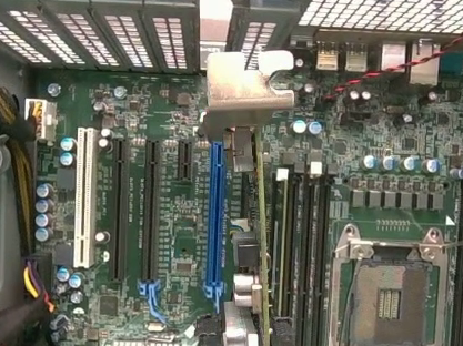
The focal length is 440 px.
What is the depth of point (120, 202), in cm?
27.4
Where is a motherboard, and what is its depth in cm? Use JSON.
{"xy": [173, 261], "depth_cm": 28.1}
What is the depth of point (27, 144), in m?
0.26
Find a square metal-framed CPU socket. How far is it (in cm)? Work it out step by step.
Location: (384, 299)
Opposite edges: (331, 295), (446, 300)
Size in pixels = √((446 − 331)² + (300 − 295)²) = 115 px
Actual size ≈ 7.6 cm
Depth = focal length × actual size ÷ size in pixels = 440 × 7.6 ÷ 115 = 29.1 cm
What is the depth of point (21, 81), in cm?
26.5
